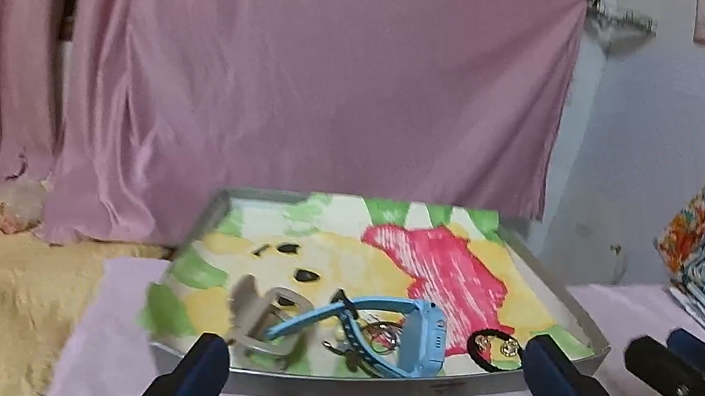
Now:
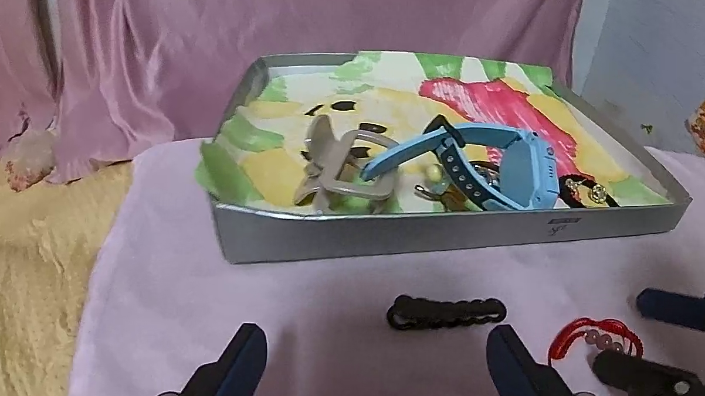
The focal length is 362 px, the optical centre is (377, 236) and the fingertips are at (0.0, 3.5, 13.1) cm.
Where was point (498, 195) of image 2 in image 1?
[385, 362]
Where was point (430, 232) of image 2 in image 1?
[318, 388]
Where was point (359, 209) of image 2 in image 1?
[265, 361]
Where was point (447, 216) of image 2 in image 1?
[329, 380]
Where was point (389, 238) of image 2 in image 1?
[284, 389]
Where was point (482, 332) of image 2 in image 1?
out of view
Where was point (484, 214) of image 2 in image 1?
[365, 380]
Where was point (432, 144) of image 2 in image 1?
[333, 314]
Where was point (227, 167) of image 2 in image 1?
[170, 306]
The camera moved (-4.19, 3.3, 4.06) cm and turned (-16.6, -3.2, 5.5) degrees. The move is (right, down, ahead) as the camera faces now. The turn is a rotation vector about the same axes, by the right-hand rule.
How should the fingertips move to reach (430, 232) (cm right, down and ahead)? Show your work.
Same point in image 1: (318, 388)
Lens distortion: small
Without the rotation = (318, 388) rotated by (16.6, 3.2, -5.5) degrees = (351, 278)
Parallax in x = 351 - 430 = -79 px
Pixels from centre = 351 - 377 = -26 px
Depth = (focal length × move right - pixels from centre × move ahead) / parallax = (362 × (-4.19) - (-26) × 4.06) / (-79) = (-1516.78 - (-105.56)) / (-79) = -1411.22 / (-79) = 17.9 cm
Right of the camera = (x - centre x) × depth / focal length = (430 - 377) × 17.9 / 362 = 2.6 cm
Down from the camera = (y - centre y) × depth / focal length = (232 - 236) × 17.9 / 362 = -0.2 cm
From the fingertips = (right, down, depth) - fingertips = (2.6, -0.2, 17.9) - (0.0, 3.5, 13.1) = (2.6, -3.7, 4.8) cm
If I closed now, would that point be between the fingertips? no
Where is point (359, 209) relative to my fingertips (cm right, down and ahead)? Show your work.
Same point in image 1: (265, 361)
Lens distortion: too large to triangulate
Depth ≈ 17.6 cm
Right of the camera = (x - centre x) × depth / focal length = (359 - 377) × 17.6 / 362 = -0.9 cm
Down from the camera = (y - centre y) × depth / focal length = (209 - 236) × 17.6 / 362 = -1.3 cm
From the fingertips = (right, down, depth) - fingertips = (-0.9, -1.3, 17.6) - (0.0, 3.5, 13.1) = (-0.9, -4.8, 4.5) cm
If I closed now, would that point be between the fingertips? no
